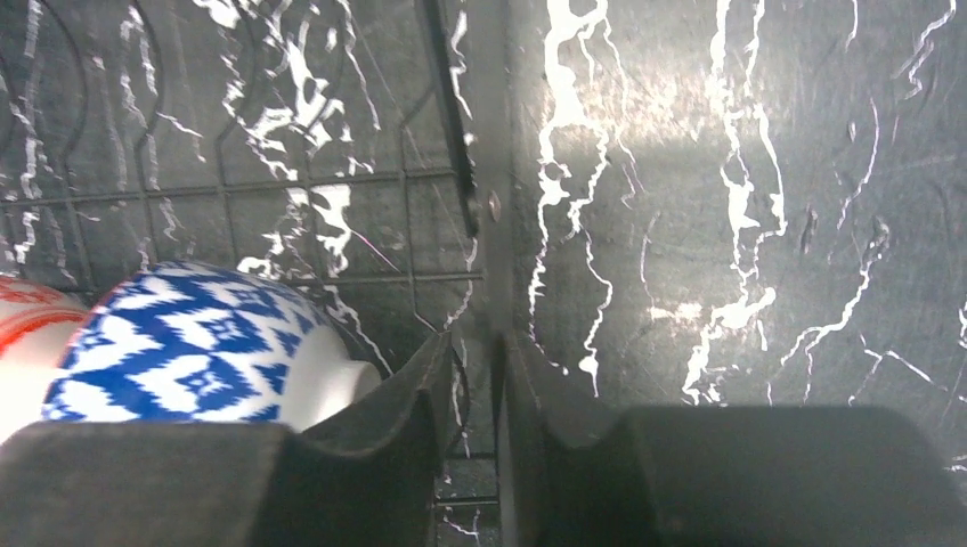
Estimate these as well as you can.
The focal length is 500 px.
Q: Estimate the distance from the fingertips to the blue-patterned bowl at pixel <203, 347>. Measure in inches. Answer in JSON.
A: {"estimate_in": 2.7}
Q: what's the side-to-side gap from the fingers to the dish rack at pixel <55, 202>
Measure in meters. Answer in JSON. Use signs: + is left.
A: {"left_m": 0.190}
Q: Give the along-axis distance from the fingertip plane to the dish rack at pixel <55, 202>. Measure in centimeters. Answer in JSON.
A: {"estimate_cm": 9.3}
